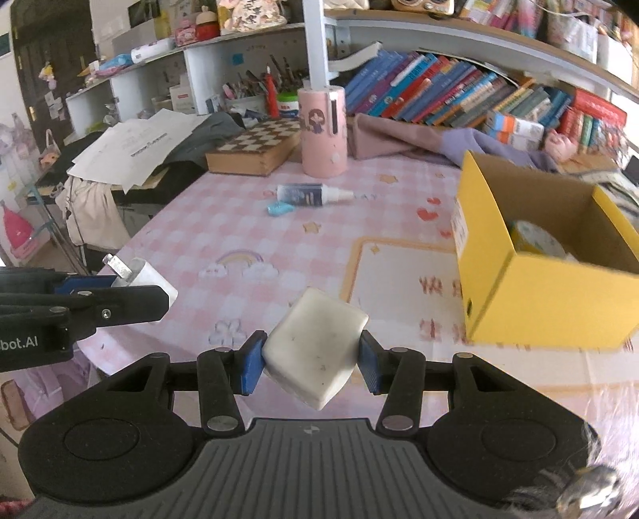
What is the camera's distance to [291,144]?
613 millimetres

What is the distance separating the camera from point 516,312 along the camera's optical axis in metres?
0.218

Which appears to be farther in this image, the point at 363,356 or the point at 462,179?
the point at 462,179

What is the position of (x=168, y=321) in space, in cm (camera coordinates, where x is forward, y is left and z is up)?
(31.0, 16.3, -6.5)

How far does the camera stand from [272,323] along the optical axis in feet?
0.992

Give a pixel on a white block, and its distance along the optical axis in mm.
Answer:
(315, 347), 131 mm

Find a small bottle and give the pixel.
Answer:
(315,194)

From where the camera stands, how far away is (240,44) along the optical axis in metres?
0.818

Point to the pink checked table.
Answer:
[223, 231]

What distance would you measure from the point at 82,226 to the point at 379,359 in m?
0.875

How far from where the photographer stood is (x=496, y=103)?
0.547 meters

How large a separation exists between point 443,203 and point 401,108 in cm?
35.1

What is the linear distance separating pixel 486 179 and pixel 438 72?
0.416 metres

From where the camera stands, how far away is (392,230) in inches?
15.90

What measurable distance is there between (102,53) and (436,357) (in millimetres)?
1695

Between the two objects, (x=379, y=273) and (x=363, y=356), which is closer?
(x=363, y=356)

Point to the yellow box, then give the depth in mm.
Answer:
(551, 295), 192 mm

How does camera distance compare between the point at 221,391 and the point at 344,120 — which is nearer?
the point at 221,391

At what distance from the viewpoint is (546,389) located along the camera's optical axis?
0.207 m

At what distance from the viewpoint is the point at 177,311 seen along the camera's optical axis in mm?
321

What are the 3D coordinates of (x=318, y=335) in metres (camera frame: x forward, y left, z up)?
(0.135, -0.004, -0.032)

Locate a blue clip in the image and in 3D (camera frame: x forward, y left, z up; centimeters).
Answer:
(280, 208), at (44.9, 4.6, 8.7)
